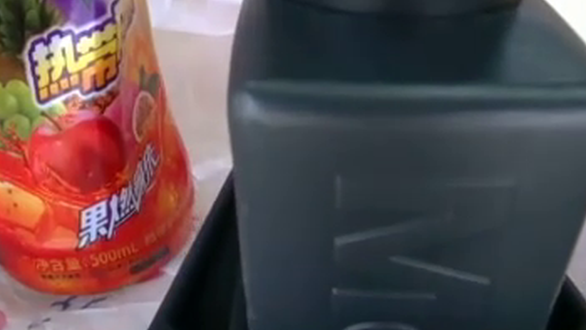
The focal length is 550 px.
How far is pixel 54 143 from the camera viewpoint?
0.144 meters

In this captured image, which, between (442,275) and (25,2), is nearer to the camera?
(442,275)

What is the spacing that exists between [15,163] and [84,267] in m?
0.036

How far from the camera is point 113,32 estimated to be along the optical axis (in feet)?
0.445

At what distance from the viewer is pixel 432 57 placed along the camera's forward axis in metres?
0.055

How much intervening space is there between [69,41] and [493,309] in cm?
11.3

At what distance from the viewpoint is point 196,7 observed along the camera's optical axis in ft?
0.831

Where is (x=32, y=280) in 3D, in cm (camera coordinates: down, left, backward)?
(3.5, 7.7, -16.5)

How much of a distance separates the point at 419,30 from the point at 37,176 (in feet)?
0.396

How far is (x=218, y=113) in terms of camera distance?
24.5cm

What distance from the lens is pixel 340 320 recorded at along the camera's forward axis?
6.3cm

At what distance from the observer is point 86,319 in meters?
0.164

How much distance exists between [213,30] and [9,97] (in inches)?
5.28

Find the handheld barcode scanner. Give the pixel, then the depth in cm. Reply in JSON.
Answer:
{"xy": [421, 228], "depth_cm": 5.6}

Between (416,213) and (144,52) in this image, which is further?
(144,52)

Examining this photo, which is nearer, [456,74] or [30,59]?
[456,74]

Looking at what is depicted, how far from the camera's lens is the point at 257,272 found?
2.37 inches

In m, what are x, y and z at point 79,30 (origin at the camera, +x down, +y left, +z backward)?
(-0.031, 0.049, -0.132)
